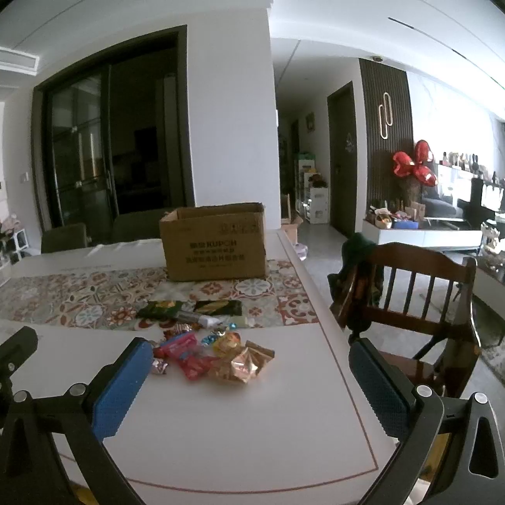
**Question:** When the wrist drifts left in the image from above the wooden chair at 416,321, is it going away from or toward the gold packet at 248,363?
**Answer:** toward

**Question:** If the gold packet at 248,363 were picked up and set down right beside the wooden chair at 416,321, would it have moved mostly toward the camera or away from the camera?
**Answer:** away from the camera

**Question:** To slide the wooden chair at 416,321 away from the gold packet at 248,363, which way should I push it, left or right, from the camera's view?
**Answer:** right

